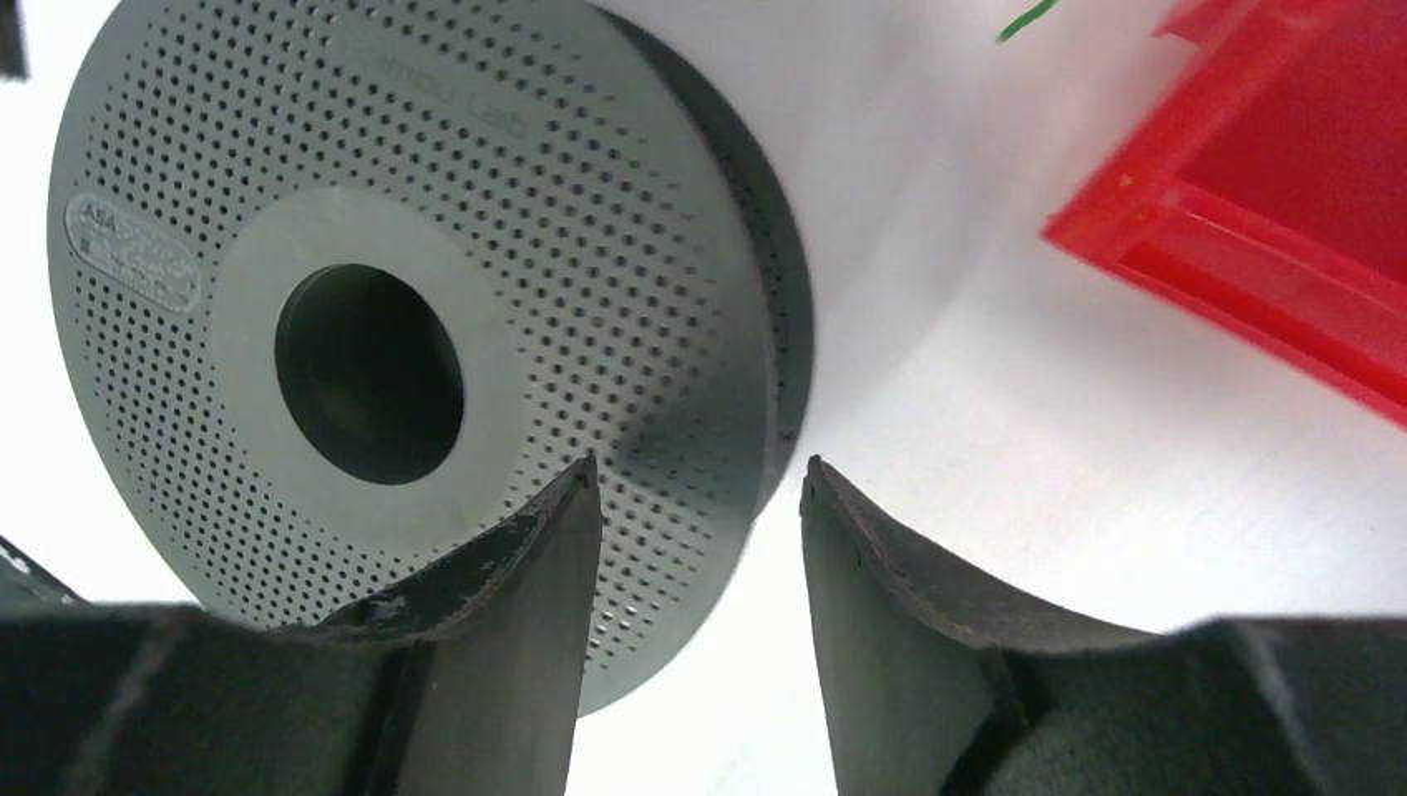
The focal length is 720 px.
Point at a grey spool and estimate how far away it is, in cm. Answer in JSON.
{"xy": [427, 269], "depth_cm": 15.6}
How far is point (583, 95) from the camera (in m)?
0.14
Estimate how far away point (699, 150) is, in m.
0.13
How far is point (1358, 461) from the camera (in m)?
0.17
